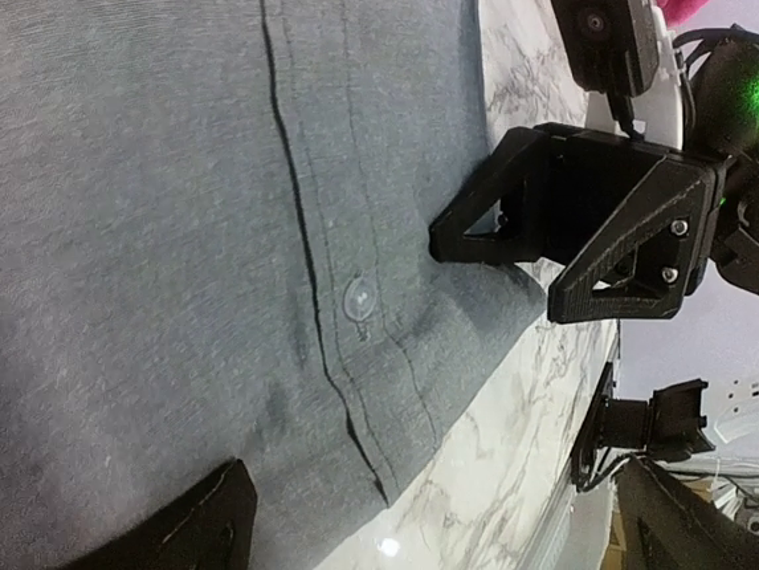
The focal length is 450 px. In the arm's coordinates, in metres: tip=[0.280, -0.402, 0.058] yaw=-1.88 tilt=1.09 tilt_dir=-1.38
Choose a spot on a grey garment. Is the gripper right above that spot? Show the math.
Grey garment: at (180, 337)
Going straight down, the gripper lands at: (308, 452)
Gap right in the picture ≈ -0.037 m
Gap up in the picture ≈ 0.039 m
Picture right, in the arm's axes = (cos(yaw), sin(yaw)) = (cos(-1.88), sin(-1.88)) = (-0.304, -0.953)
Picture up, in the arm's axes = (-sin(yaw), cos(yaw)) = (0.953, -0.304)
Move = gap right × picture right + gap up × picture up = -0.037 × (-0.304, -0.953) + 0.039 × (0.953, -0.304) = (0.048, 0.023) m
Goal = tip + move = (0.280, -0.402) + (0.048, 0.023) = (0.328, -0.379) m
Distance to move = √(0.048² + 0.023²) = 0.053 m
Lined up (within 0.02 m)? 0.053 ≥ 0.02, so no
